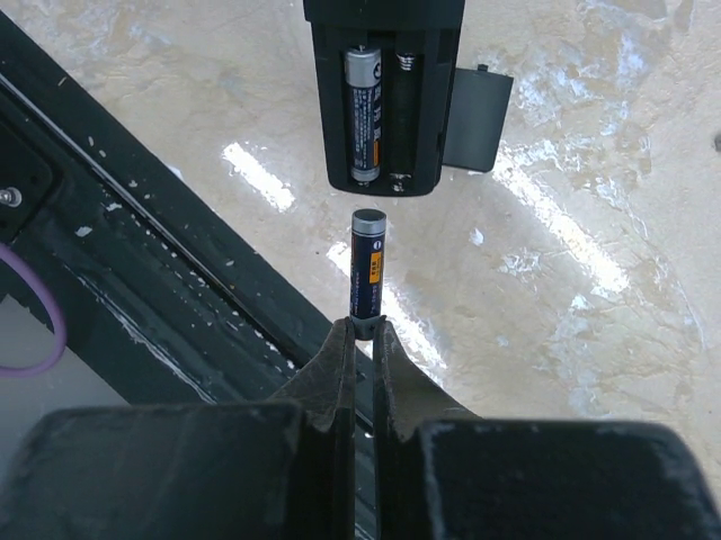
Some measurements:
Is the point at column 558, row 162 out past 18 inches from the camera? no
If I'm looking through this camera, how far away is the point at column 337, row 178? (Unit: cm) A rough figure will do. About 15 centimetres from the camera.
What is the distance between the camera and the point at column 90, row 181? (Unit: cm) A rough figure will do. Roughly 30 centimetres.
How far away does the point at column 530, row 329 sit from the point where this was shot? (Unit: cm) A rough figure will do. Approximately 29 centimetres.
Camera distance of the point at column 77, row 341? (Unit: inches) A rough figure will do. About 12 inches from the camera.
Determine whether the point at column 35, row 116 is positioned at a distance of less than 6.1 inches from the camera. no
